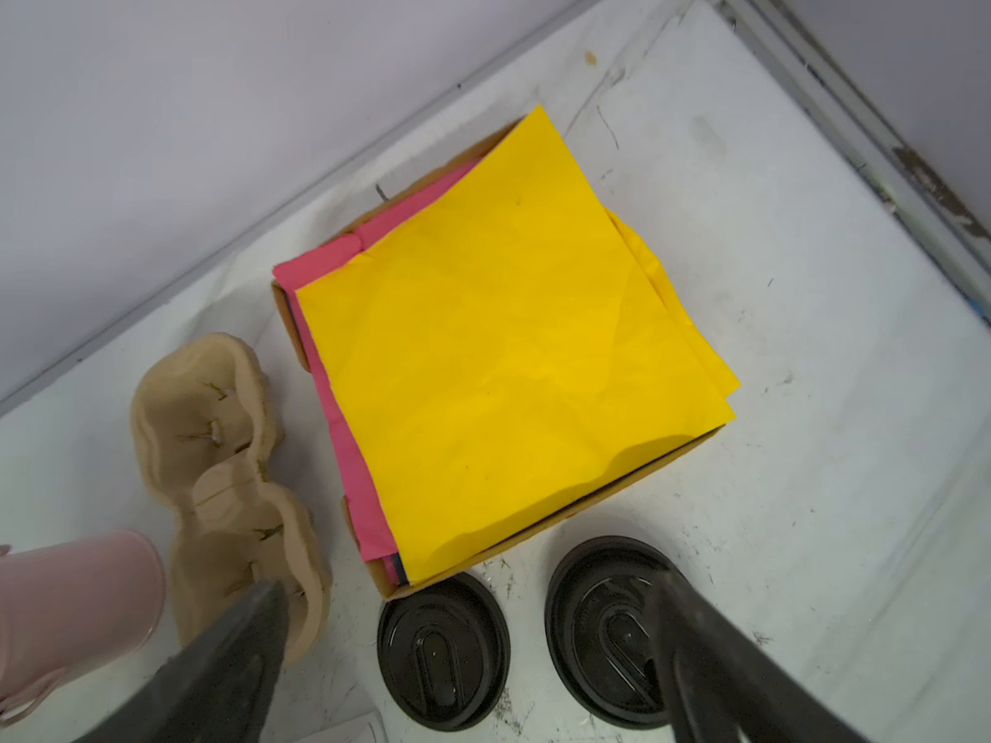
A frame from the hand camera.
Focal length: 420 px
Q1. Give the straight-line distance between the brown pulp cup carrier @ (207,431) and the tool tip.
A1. 0.308 meters

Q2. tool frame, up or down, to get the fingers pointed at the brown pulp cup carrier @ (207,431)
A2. down

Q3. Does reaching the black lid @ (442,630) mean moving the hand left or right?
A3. left

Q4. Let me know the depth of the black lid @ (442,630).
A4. 0.262 meters

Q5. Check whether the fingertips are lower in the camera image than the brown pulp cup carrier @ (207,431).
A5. yes

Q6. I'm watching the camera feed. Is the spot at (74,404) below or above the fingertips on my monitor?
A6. above

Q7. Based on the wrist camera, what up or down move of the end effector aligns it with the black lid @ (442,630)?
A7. down by 0.173 meters

